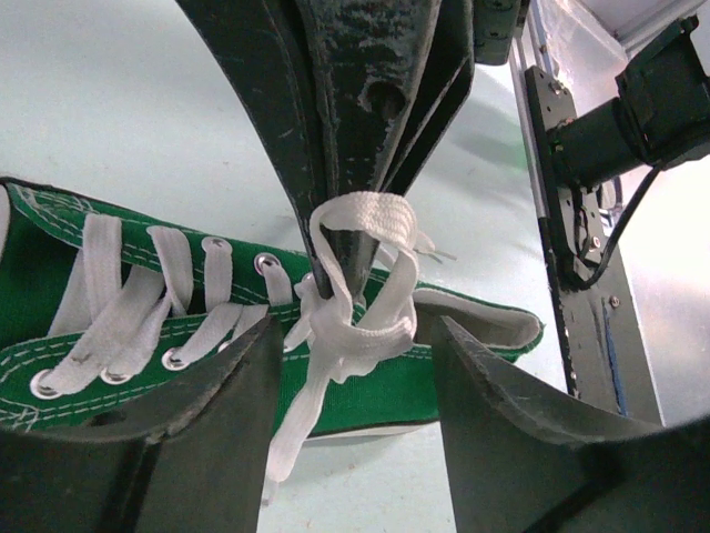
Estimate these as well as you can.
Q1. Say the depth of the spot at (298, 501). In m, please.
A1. roughly 0.204 m

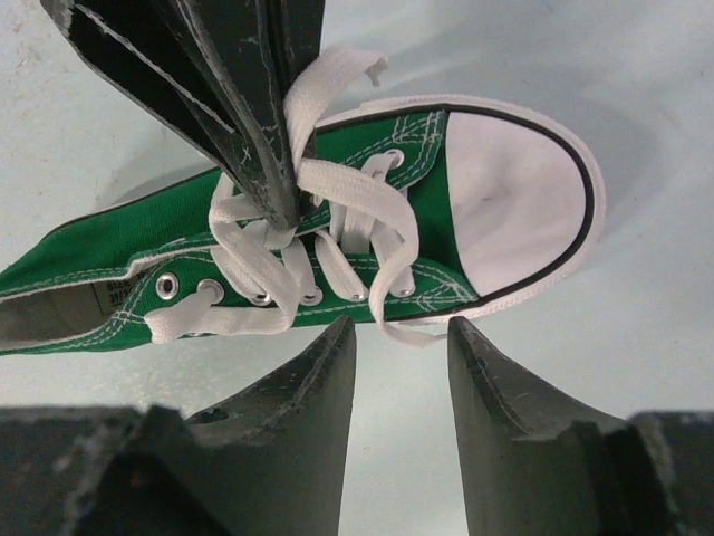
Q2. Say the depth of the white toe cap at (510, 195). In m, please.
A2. roughly 0.168 m

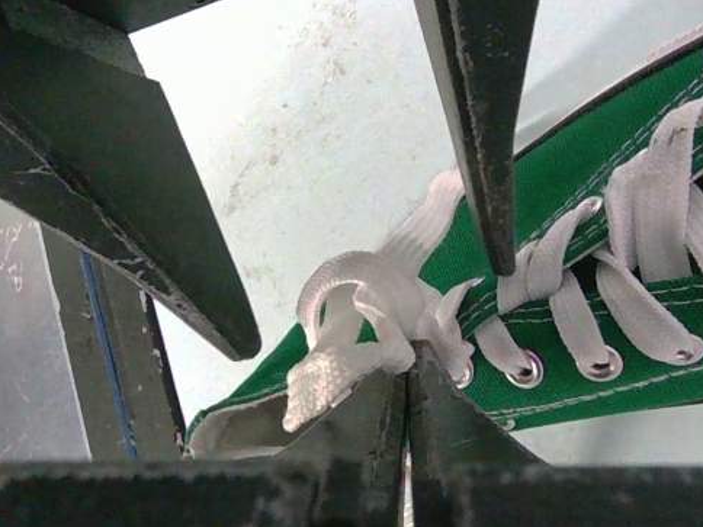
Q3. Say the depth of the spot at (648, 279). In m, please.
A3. roughly 0.129 m

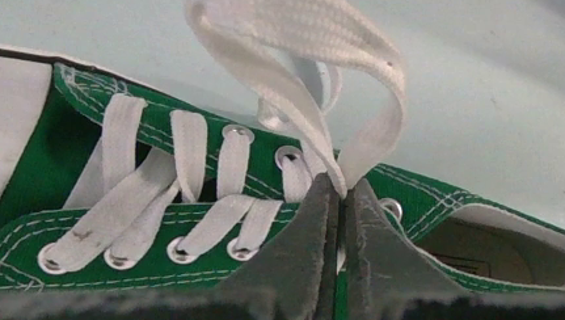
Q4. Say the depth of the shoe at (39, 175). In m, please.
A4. roughly 0.169 m

